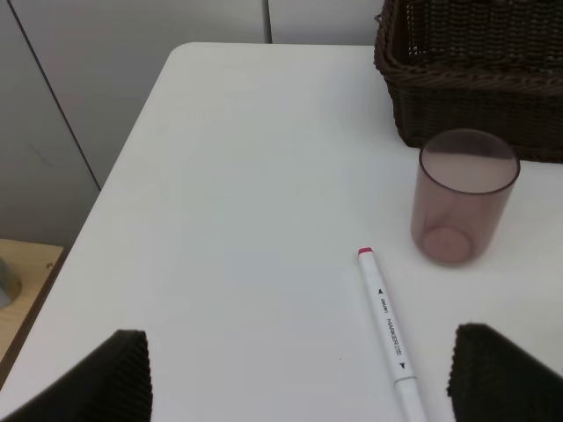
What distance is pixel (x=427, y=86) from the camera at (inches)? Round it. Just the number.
18
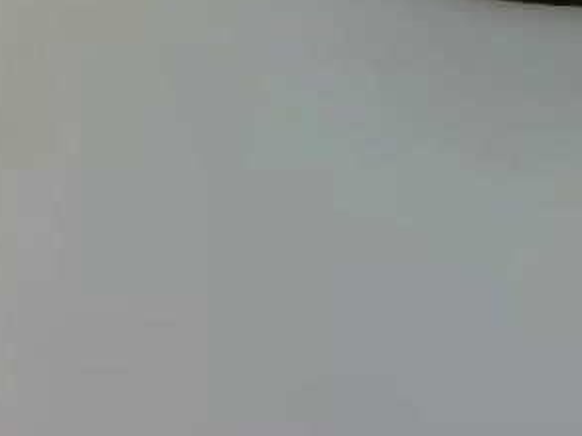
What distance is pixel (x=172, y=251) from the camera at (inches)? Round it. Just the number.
18
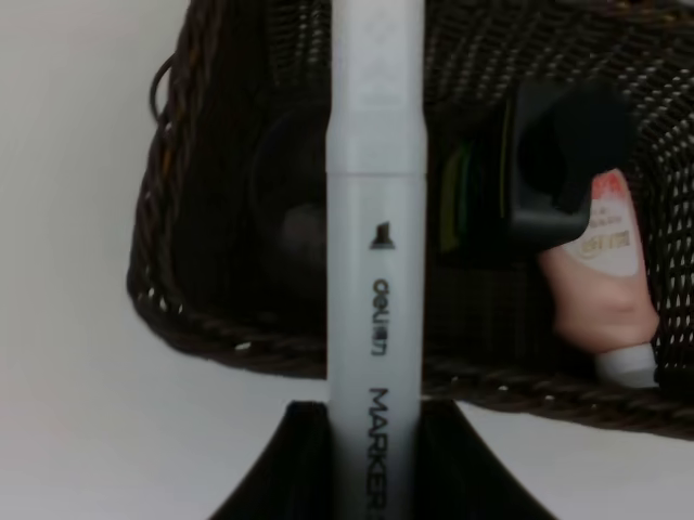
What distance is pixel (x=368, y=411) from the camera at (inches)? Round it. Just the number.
4
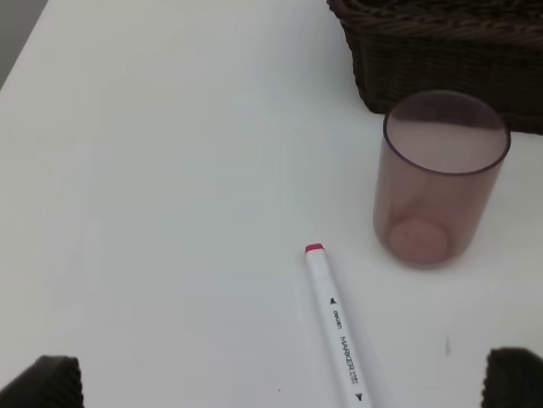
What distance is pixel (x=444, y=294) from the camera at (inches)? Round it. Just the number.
16
